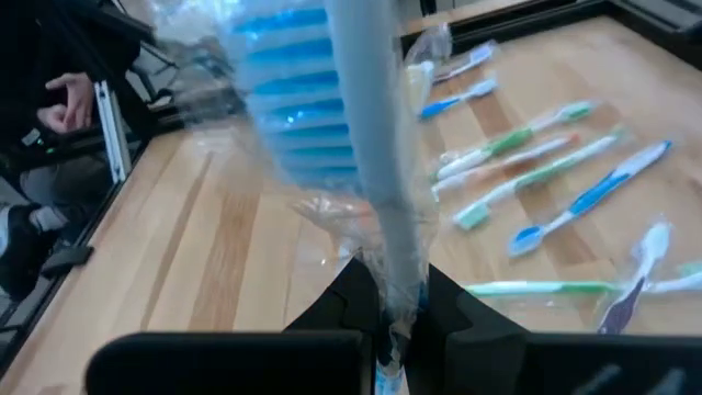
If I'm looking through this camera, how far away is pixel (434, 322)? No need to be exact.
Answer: 6 cm
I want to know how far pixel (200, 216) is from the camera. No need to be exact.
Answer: 41 cm
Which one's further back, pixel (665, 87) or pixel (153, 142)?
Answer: pixel (153, 142)
